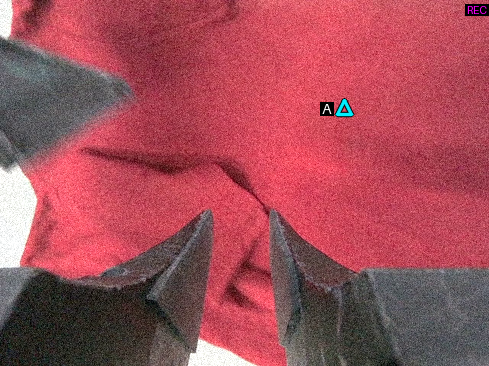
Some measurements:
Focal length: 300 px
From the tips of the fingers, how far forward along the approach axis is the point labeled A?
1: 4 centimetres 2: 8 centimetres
2
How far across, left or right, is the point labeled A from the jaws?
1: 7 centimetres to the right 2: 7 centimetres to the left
1
